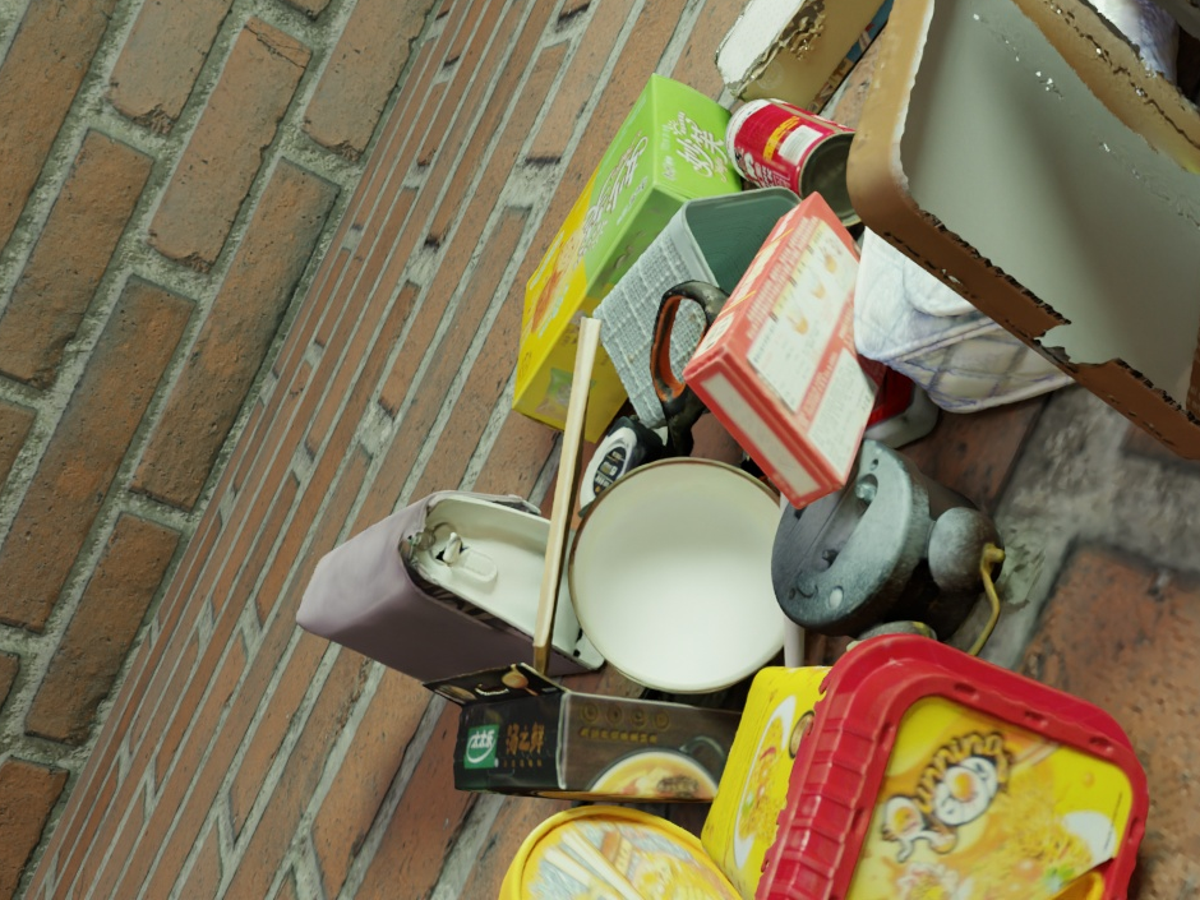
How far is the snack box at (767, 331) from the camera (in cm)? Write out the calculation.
Edge pixels: (815, 194), (795, 507)
Actual size: about 13.6 cm
Apparent size = sqrt((815 - 795)^2 + (507 - 194)^2) = 314 px
Focal length: about 1170 px
Distance from the camera = focal length * actual size / apparent size = 1170 * 13.6 / 314 = 50.7 cm
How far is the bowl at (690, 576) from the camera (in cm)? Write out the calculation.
Edge pixels: (677, 458), (677, 694)
Actual size: about 11.6 cm
Apparent size = 694 - 458 = 236 px
Distance from the camera = focal length * actual size / apparent size = 1170 * 11.6 / 236 = 57.5 cm
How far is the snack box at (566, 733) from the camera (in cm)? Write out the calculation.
Edge pixels: (432, 691), (740, 715)
Actual size: about 14.7 cm
Apparent size = sqrt((740 - 432)^2 + (715 - 691)^2) = 309 px
Distance from the camera = focal length * actual size / apparent size = 1170 * 14.7 / 309 = 55.7 cm
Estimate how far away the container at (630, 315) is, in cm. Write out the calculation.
Edge pixels: (783, 187), (641, 420)
Actual size: about 14.9 cm
Apparent size = sqrt((783 - 641)^2 + (420 - 187)^2) = 273 px
Distance from the camera = focal length * actual size / apparent size = 1170 * 14.9 / 273 = 63.9 cm
